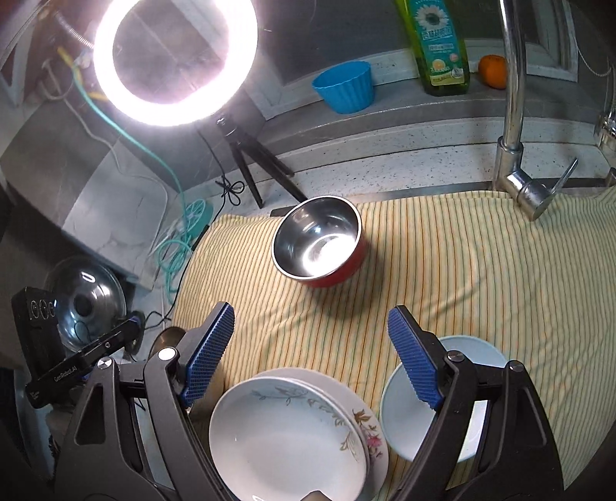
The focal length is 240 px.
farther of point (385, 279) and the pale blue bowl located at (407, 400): point (385, 279)
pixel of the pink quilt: not visible
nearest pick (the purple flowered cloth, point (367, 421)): not in this picture
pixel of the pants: not in view
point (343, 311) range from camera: 26 cm
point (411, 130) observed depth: 34 cm
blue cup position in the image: (344, 87)
